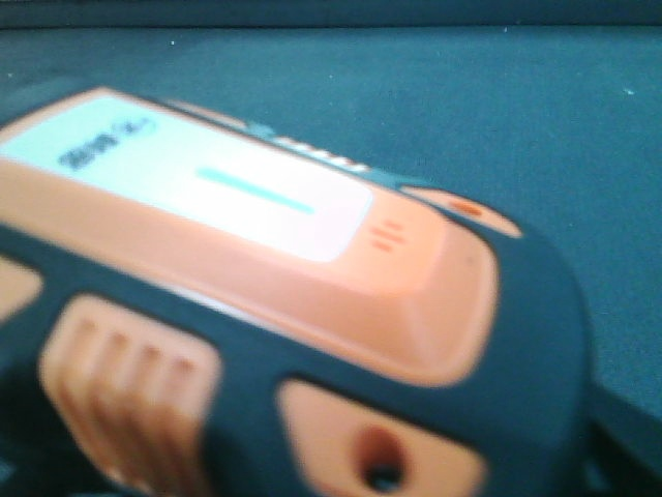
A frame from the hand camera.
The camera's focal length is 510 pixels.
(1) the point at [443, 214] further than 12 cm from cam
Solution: no
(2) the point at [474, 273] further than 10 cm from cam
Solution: no
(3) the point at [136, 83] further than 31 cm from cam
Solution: yes
